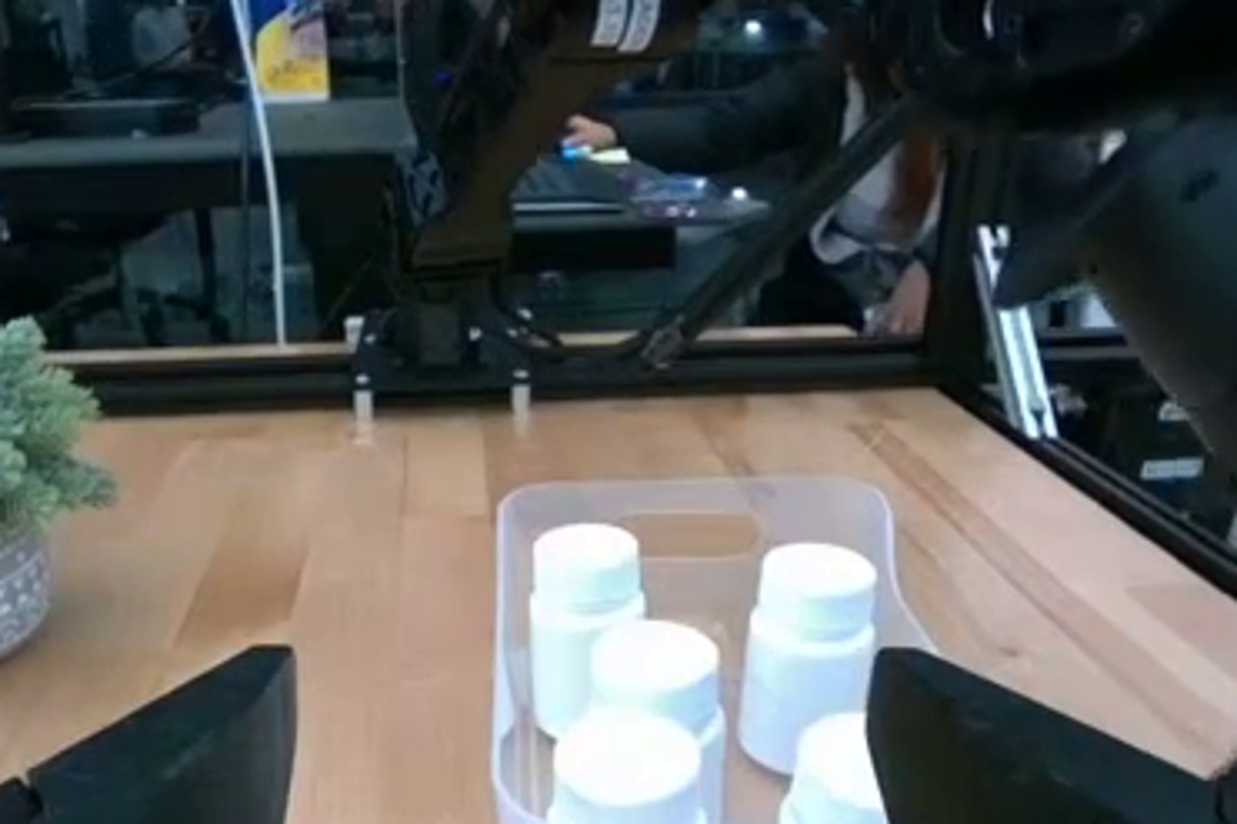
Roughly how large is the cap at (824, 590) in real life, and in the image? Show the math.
True size ≈ 3.6 cm
Endpoints: (761, 590), (875, 590)
Size in the image = 875 − 761 = 114 px
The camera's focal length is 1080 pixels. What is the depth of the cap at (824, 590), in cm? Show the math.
Depth = focal length × true size ÷ size in the image = 1080 × 3.6 ÷ 114 = 34.1 cm
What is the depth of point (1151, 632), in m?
0.465
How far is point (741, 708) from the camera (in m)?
0.383
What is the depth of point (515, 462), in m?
0.659
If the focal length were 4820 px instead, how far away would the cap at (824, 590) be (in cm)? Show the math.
Depth = focal length × true size ÷ size in the image = 4820 × 3.6 ÷ 114 = 152.2 cm
